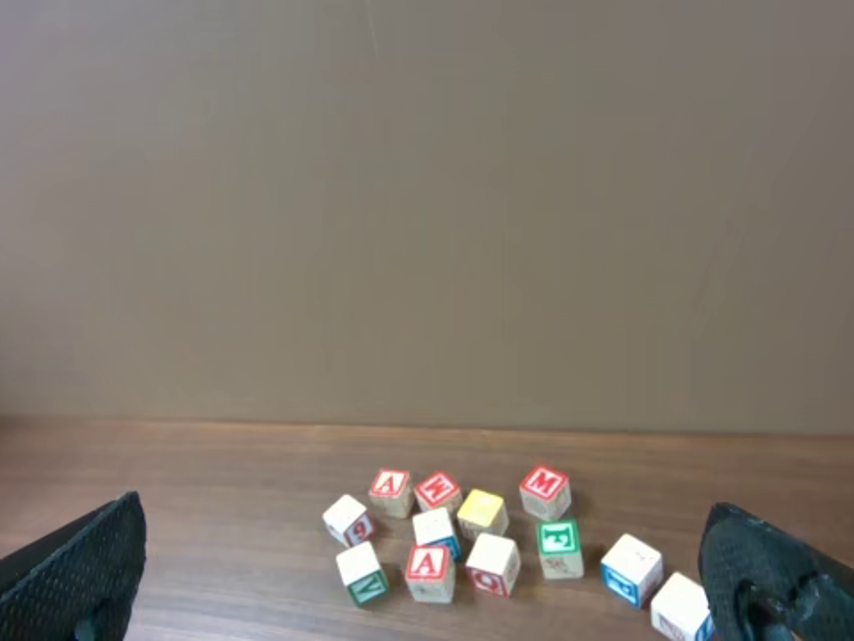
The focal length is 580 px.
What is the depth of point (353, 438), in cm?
63.6
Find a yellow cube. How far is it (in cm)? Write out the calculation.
Position in the image: (483, 517)
Edges: (457, 516), (506, 510)
Span in pixels = sqrt((506 - 457)^2 + (516 - 510)^2) = 49 px
True span ≈ 4.1 cm
Distance from the camera = focal length * true span / span in pixels = 580 * 4.1 / 49 = 48.5 cm
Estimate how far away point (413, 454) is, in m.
0.593
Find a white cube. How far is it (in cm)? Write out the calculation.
Position in the image: (632, 561)
Edges: (615, 592), (649, 547)
Span in pixels = sqrt((649 - 615)^2 + (592 - 547)^2) = 56 px
True span ≈ 4.1 cm
Distance from the camera = focal length * true span / span in pixels = 580 * 4.1 / 56 = 42.5 cm
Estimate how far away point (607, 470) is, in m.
0.514
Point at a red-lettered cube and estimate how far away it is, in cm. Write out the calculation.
Position in the image: (545, 488)
Edges: (522, 494), (570, 494)
Span in pixels = 570 - 522 = 48 px
True span ≈ 3.9 cm
Distance from the camera = focal length * true span / span in pixels = 580 * 3.9 / 48 = 47.1 cm
